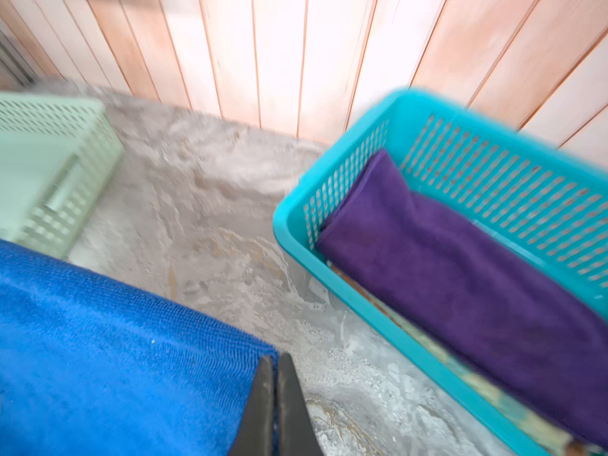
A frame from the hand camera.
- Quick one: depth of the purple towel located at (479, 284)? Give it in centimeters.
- 28.0 cm
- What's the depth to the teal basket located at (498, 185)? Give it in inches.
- 13.0 in
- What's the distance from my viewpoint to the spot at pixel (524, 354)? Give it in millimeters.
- 253 mm
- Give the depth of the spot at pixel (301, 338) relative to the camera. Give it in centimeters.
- 29.0 cm
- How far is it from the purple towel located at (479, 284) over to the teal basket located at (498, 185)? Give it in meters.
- 0.124 m
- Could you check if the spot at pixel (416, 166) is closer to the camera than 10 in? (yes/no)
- No
